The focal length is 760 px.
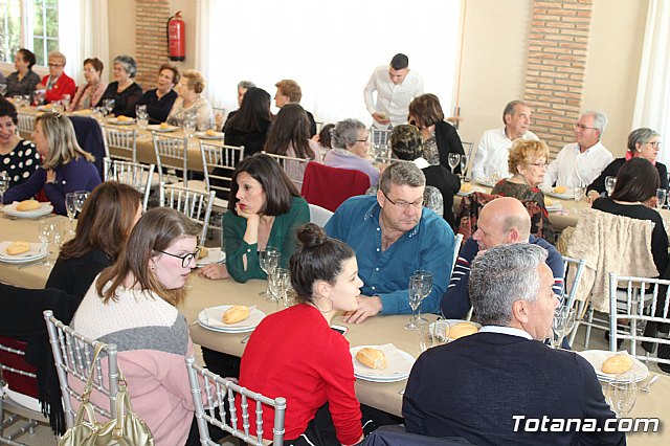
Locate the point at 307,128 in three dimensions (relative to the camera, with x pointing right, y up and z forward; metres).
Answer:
(-0.21, 0.72, 5.77)

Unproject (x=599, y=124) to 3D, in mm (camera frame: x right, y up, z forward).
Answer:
(2196, 822, 6289)

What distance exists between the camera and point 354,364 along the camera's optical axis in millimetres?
2578

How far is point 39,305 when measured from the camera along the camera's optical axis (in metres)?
2.54

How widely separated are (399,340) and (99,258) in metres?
1.21

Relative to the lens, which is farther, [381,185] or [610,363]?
[381,185]

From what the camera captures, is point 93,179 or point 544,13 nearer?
point 93,179

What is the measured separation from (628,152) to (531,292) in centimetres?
428

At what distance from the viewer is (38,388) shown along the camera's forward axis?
2.77m

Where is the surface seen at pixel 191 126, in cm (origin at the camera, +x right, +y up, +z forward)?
(-141, 95, 743)

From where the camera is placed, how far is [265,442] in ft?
7.61

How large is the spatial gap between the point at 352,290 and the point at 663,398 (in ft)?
3.50

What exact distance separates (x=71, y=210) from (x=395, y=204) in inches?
67.3

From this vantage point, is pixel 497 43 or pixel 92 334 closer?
pixel 92 334

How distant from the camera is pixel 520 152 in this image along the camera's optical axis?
4.61 m

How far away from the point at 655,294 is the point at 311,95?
23.3 feet

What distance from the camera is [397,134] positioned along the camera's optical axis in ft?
16.2

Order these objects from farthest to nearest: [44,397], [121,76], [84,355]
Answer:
1. [121,76]
2. [44,397]
3. [84,355]

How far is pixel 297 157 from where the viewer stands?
5.76 m

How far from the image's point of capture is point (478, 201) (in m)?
4.48

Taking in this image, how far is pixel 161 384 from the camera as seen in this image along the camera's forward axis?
2410 millimetres

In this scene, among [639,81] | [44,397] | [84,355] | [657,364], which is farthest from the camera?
[639,81]

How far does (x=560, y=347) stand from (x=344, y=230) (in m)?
1.20
